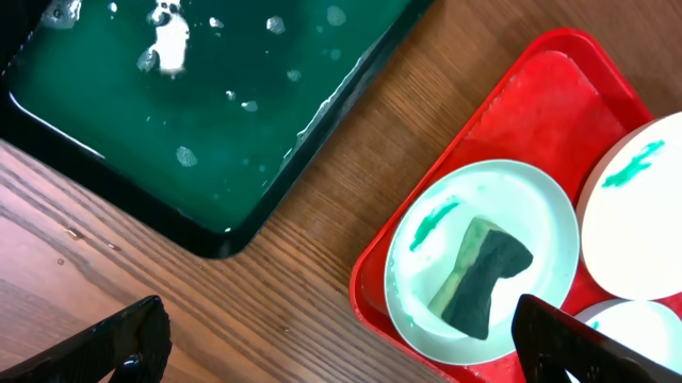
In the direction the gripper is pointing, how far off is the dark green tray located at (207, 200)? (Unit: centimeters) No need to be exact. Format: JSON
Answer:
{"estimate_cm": 15}
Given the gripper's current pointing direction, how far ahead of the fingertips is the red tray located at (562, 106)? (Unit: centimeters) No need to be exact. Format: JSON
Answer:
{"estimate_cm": 23}
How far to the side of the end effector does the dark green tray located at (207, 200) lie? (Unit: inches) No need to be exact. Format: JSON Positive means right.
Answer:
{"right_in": -4}
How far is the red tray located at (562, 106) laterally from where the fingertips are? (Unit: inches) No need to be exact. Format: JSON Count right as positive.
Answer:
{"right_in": 8}
